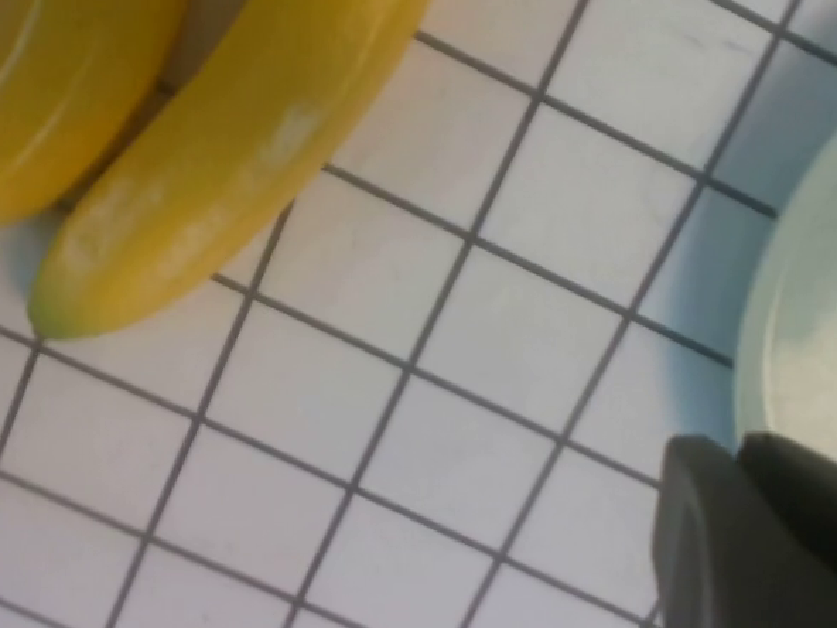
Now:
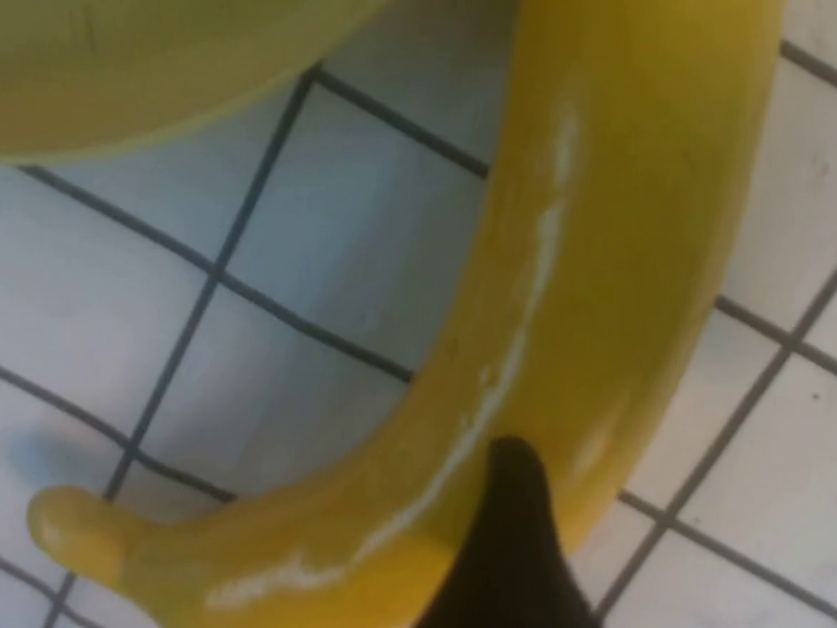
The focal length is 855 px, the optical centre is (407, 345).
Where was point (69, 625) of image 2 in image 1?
out of view
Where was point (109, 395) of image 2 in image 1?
out of view
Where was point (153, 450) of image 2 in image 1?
out of view
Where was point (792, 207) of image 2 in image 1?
out of view
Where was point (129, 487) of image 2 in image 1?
out of view
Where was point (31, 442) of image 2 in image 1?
out of view
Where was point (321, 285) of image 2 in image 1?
out of view
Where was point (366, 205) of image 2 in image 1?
out of view
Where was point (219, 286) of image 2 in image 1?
out of view
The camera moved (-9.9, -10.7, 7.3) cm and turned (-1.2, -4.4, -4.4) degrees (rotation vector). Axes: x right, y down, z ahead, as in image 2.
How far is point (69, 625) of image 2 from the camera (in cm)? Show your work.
In image 1: out of view, so can't triangulate
Estimated depth ≈ 21.1 cm
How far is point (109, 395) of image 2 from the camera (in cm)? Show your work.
In image 1: out of view, so can't triangulate
Estimated depth ≈ 19.7 cm
